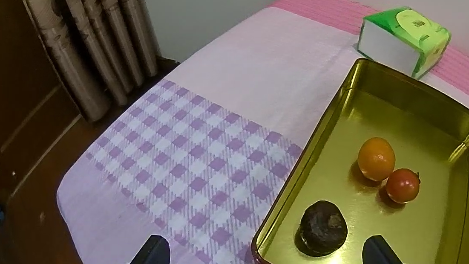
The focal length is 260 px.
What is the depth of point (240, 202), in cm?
22.5
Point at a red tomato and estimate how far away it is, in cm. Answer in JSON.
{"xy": [403, 182], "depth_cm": 20.6}
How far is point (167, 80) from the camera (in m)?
0.307
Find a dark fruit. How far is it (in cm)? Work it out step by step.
Location: (323, 229)
Endpoints: (309, 206), (335, 250)
Size in pixels = sqrt((335 - 309)**2 + (250 - 206)**2) = 51 px
True size ~ 3.8 cm
Distance = focal length * true size / size in pixels = 260 * 3.8 / 51 = 19.4 cm
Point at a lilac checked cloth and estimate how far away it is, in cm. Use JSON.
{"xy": [207, 173], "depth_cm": 24.0}
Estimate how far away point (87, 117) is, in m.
0.897
